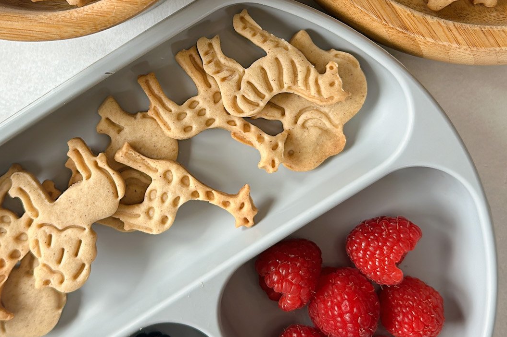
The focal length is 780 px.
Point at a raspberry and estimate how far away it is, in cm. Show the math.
Pixel: (382, 247)
Endpoints: (358, 268), (411, 222)
Apparent size = √((411 - 358)² + (268 - 222)²) = 70 px
Real size ≈ 2.3 cm
Depth = focal length × real size / apparent size = 780 × 2.3 / 70 = 25.6 cm
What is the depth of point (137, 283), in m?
0.263
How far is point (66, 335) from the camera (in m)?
0.262
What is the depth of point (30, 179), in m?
0.256
